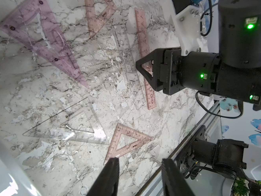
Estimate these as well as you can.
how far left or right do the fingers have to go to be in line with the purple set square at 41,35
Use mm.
Left by 127 millimetres
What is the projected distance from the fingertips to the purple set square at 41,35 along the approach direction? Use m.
0.12 metres
